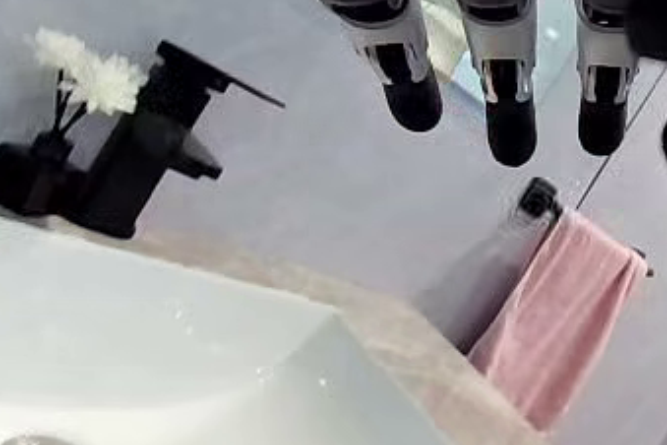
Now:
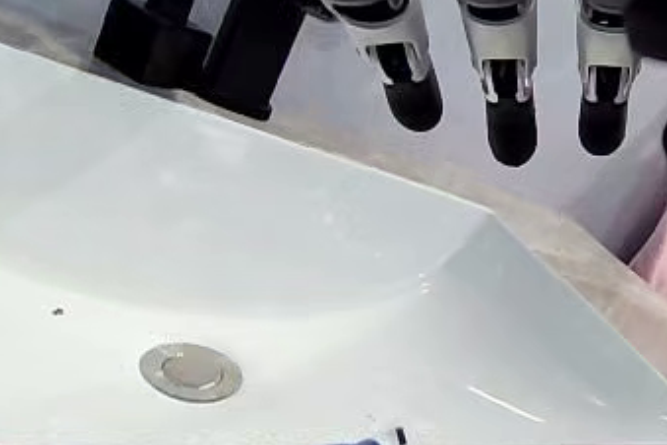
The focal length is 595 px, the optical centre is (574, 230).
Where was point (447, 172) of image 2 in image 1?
[300, 276]
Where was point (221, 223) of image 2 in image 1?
[79, 332]
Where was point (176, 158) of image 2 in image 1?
[44, 279]
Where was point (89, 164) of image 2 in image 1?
out of view
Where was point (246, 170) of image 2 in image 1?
[107, 286]
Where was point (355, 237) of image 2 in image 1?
[203, 338]
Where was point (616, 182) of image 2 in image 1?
[461, 275]
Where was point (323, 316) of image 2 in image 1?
[167, 408]
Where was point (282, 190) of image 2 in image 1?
[138, 301]
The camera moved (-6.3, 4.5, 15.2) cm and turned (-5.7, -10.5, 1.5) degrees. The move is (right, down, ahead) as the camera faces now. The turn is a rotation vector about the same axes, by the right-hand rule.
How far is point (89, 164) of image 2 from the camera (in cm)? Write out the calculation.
In image 1: out of view, so can't triangulate
Depth ≈ 37.4 cm
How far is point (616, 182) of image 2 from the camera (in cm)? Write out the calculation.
In image 1: (461, 275)
Lens distortion: small
Corrected for the turn = (461, 275) rotated by (5.7, 10.5, -1.5) degrees = (572, 217)
Parallax in x = 572 - 616 = -44 px
Pixels from centre = 572 - 574 = -2 px
Depth = (focal length · move right - pixels from centre · move ahead) / parallax = (595 · (-6.3) - (-2) · 15.2) / (-44) = (-3748.5 - (-30.4)) / (-44) = -3718.1 / (-44) = 84.5 cm
